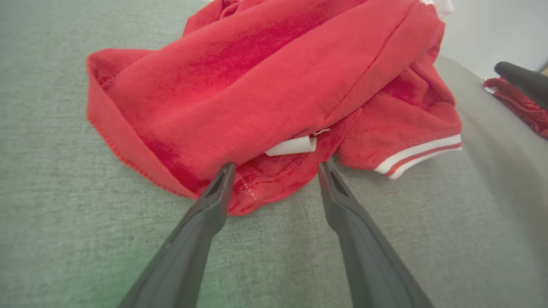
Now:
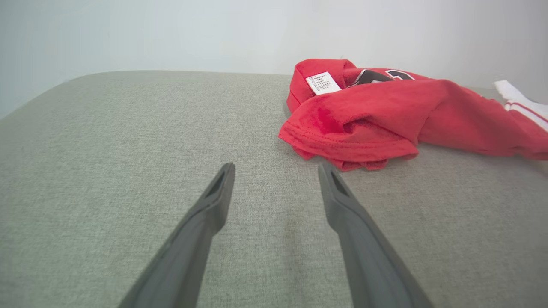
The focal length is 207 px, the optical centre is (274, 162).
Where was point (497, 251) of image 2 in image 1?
[406, 204]
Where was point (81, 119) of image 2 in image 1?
out of view
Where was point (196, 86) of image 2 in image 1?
out of view
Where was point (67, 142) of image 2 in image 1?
out of view
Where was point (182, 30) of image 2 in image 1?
out of view
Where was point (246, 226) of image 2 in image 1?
[70, 178]
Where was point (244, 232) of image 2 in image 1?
[66, 186]
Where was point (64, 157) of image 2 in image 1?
out of view
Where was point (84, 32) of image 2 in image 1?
out of view
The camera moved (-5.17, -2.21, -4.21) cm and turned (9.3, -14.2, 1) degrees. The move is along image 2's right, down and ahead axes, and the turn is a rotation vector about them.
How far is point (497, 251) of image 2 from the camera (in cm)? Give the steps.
Match in image 1: (406, 204)
Lens distortion: too large to triangulate
Depth: about 15.8 cm
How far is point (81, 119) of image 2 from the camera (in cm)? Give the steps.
Match in image 1: out of view, so can't triangulate
Depth: about 23.8 cm
